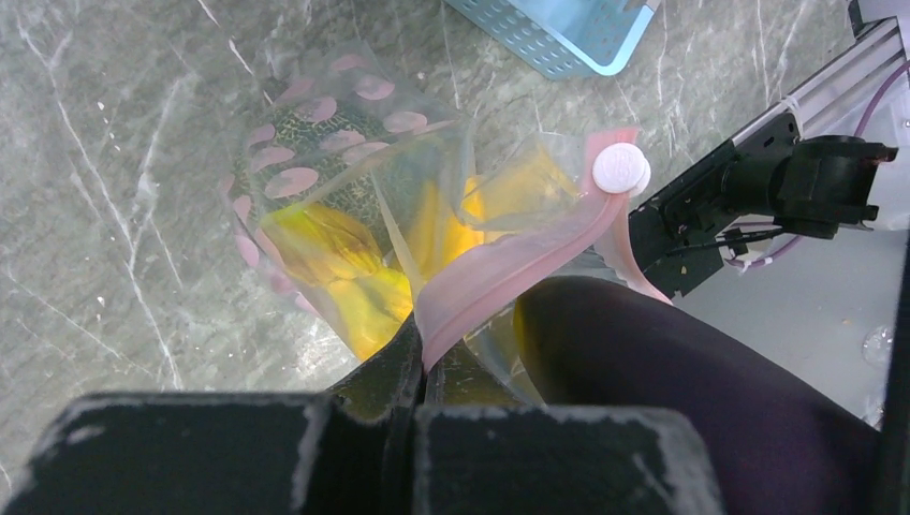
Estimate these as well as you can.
Exercise: find the lateral displacement from the fingertips to the light-blue basket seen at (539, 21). Use metres. Tell me briefly.

Something like 0.065m right.

State the distance between the gripper fingertips and the white slider. Use metres. Tell me briefly.

It's 0.073m.

Would a 0.1m advance of the TCP along its approach vector fall short of the light-blue basket? Return a boolean.

True

